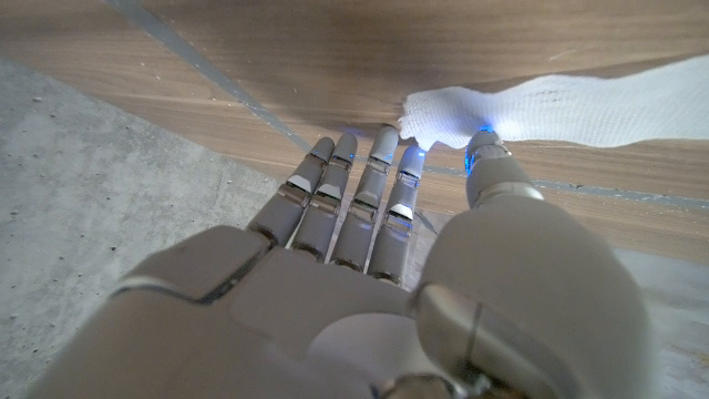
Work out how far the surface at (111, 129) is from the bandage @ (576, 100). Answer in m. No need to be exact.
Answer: That's roughly 0.40 meters.
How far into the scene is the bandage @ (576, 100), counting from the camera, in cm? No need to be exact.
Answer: Around 9 centimeters.
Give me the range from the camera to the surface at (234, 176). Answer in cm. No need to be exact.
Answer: I'd estimate 44 centimeters.
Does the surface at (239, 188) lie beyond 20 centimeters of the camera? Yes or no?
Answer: Yes.
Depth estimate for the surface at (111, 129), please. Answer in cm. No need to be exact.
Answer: I'd estimate 27 centimeters.
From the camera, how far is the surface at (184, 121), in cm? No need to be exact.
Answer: 26 centimeters from the camera.
